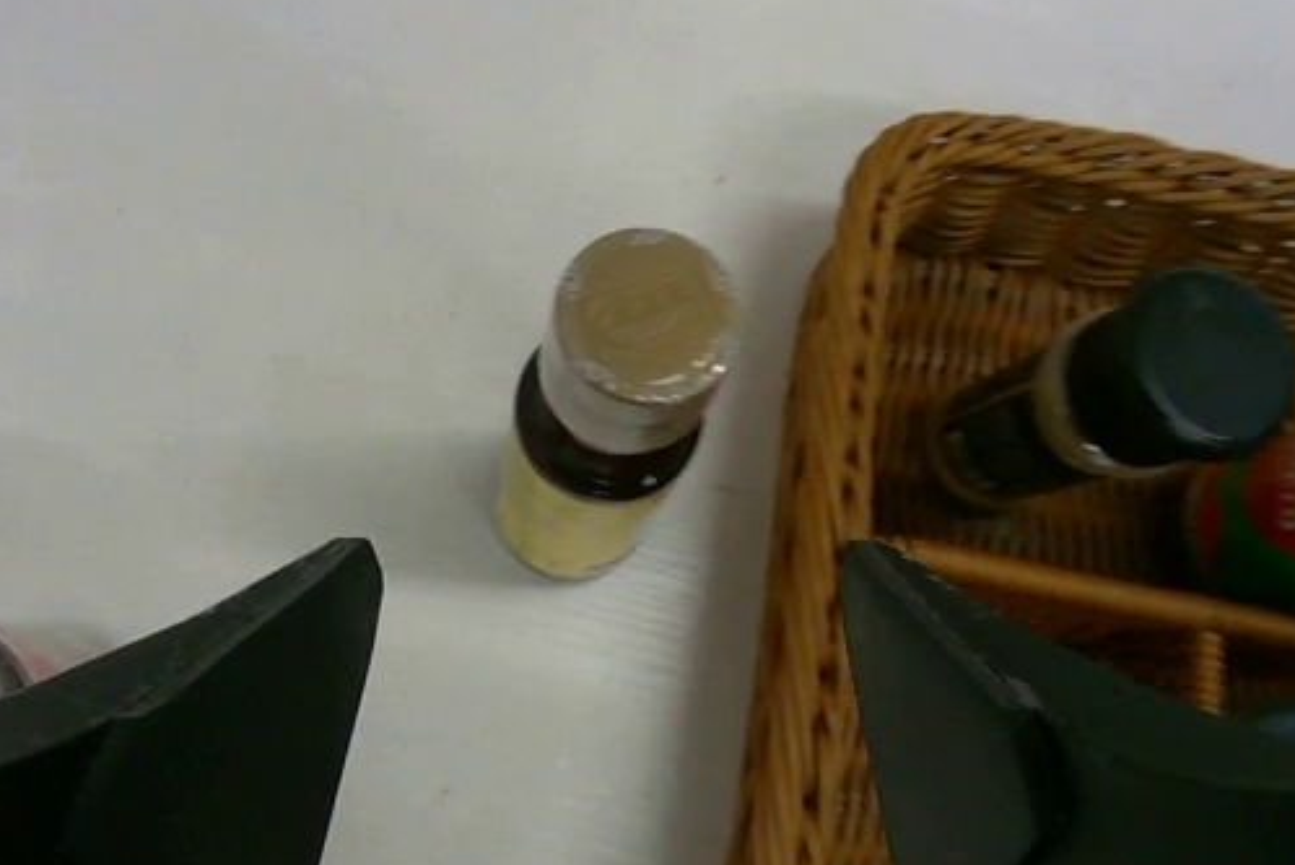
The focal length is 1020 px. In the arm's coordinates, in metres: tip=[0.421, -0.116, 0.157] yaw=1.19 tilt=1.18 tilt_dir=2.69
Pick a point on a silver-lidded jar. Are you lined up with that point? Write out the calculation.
Silver-lidded jar: pixel (631, 364)
Going straight down, the gripper lands at: (532, 653)
Error right in the picture ~ 0.002 m
Error up in the picture ~ 0.027 m
Picture right, in the arm's axes = (cos(yaw), sin(yaw)) = (cos(1.19), sin(1.19)) = (0.372, 0.928)
Picture up, in the arm's axes = (-sin(yaw), cos(yaw)) = (-0.928, 0.372)
Move = error right * picture right + error up * picture up = 0.002 * (0.372, 0.928) + 0.027 * (-0.928, 0.372) = (-0.024, 0.012) m
Target = tip + move = (0.421, -0.116) + (-0.024, 0.012) = (0.397, -0.104) m
Length of the move = sqrt((-0.024)**2 + 0.012**2) = 0.027 m
Lined up (within 0.02 m)? 0.027 >= 0.02, so no
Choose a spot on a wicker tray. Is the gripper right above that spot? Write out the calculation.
Wicker tray: pixel (987, 229)
Going straight down, the gripper lands at: (532, 653)
Error right in the picture ~ 0.131 m
Error up in the picture ~ 0.125 m
Picture right, in the arm's axes = (cos(yaw), sin(yaw)) = (cos(1.19), sin(1.19)) = (0.372, 0.928)
Picture up, in the arm's axes = (-sin(yaw), cos(yaw)) = (-0.928, 0.372)
Move = error right * picture right + error up * picture up = 0.131 * (0.372, 0.928) + 0.125 * (-0.928, 0.372) = (-0.067, 0.168) m
Target = tip + move = (0.421, -0.116) + (-0.067, 0.168) = (0.354, 0.052) m
Length of the move = sqrt((-0.067)**2 + 0.168**2) = 0.181 m
Lined up (within 0.02 m)? 0.181 >= 0.02, so no
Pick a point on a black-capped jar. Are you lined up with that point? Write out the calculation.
Black-capped jar: pixel (1184, 372)
Going straight down, the gripper lands at: (532, 653)
Error right in the picture ~ 0.121 m
Error up in the picture ~ 0.046 m
Picture right, in the arm's axes = (cos(yaw), sin(yaw)) = (cos(1.19), sin(1.19)) = (0.372, 0.928)
Picture up, in the arm's axes = (-sin(yaw), cos(yaw)) = (-0.928, 0.372)
Move = error right * picture right + error up * picture up = 0.121 * (0.372, 0.928) + 0.046 * (-0.928, 0.372) = (0.002, 0.129) m
Target = tip + move = (0.421, -0.116) + (0.002, 0.129) = (0.423, 0.013) m
Length of the move = sqrt(0.002**2 + 0.129**2) = 0.129 m
Lined up (within 0.02 m)? 0.129 >= 0.02, so no
